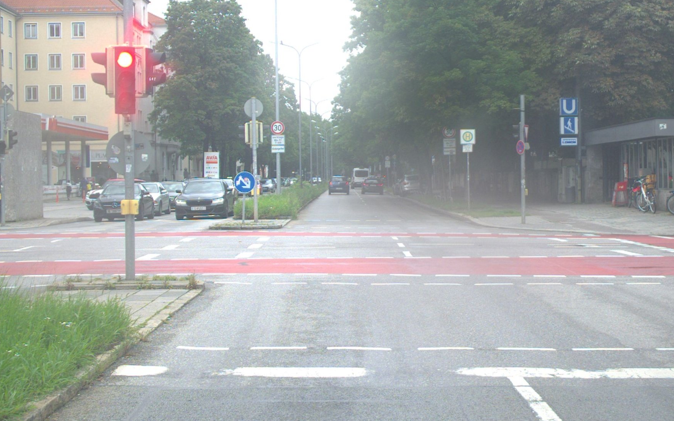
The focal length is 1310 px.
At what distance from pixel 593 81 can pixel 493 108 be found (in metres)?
4.38

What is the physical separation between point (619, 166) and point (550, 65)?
5136 millimetres

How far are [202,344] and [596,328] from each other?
13.2 feet

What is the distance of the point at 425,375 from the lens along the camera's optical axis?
395 inches

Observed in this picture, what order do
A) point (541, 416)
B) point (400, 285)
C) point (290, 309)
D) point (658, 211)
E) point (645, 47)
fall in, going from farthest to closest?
point (645, 47) > point (658, 211) > point (400, 285) > point (290, 309) > point (541, 416)

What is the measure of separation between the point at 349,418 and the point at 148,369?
96.9 inches

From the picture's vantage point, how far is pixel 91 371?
9.10m

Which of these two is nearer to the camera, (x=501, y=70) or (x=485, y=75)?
(x=485, y=75)

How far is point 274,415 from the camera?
26.5 feet

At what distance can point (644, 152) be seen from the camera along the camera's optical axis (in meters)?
48.8

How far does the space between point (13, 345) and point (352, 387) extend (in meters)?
2.37

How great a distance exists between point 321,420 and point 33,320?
2.42 meters

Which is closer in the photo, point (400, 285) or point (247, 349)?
point (247, 349)

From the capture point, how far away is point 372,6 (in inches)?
3140

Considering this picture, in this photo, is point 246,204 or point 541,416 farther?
point 246,204

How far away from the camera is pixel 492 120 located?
2294 inches

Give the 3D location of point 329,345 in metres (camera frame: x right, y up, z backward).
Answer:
(-0.07, -1.19, -11.64)

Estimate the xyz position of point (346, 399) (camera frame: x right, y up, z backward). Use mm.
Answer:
(66, -1270, -8873)

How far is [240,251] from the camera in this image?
25.8 metres

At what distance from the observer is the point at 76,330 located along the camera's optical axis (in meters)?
9.45

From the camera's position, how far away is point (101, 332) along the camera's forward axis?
1018 centimetres

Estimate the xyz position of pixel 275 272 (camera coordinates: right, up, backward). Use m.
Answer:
(-0.94, -0.94, -20.08)

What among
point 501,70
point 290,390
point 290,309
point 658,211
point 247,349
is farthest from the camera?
point 501,70
